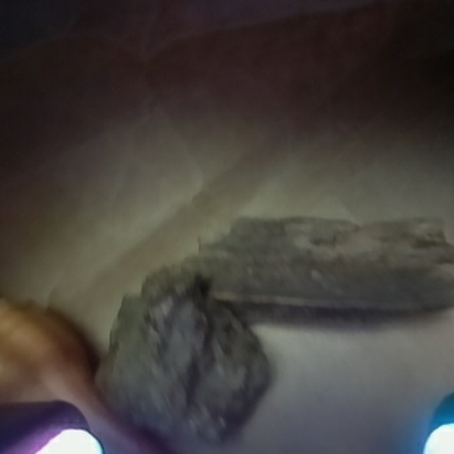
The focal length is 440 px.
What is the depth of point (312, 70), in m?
0.105
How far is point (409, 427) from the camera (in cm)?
10.3
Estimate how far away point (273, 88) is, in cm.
10.4
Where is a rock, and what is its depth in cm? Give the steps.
Location: (183, 371)
Edge pixels: (160, 434), (212, 298)
Apparent size = √((212 - 160)² + (434 - 298)²) = 146 px
Physical size ≈ 3.2 cm
Depth = focal length · physical size / apparent size = 440 · 3.2 / 146 = 9.6 cm
